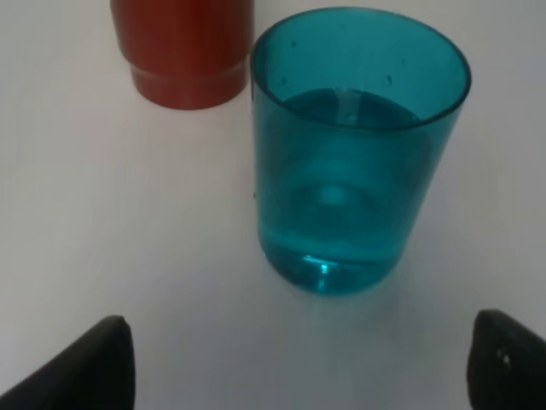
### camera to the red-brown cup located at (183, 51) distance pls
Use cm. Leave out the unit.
26.9

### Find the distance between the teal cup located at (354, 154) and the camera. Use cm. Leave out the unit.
15.2

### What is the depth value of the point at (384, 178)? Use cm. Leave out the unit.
16.2

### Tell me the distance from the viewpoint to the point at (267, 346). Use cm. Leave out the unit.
19.9

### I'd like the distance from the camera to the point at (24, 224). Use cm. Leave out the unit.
23.8

